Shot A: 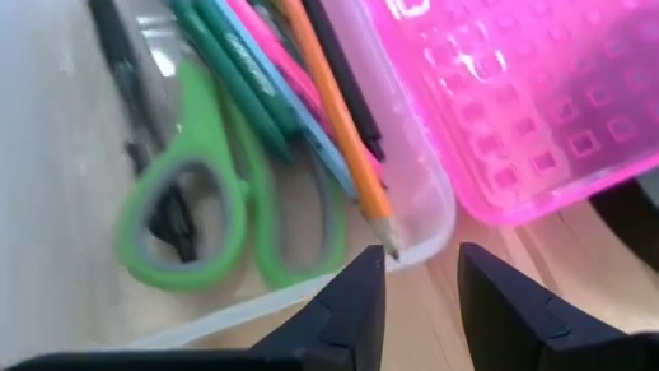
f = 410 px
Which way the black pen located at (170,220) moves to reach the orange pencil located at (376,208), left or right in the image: right.
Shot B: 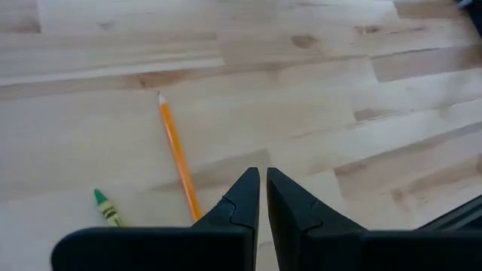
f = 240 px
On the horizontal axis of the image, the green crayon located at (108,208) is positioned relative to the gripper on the left.
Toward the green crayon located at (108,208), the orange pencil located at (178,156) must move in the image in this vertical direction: down.
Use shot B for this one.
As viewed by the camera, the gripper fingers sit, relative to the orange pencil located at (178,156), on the right.
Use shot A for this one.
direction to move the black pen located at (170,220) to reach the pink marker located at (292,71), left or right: right
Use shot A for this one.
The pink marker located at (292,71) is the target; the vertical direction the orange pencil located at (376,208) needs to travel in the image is up.
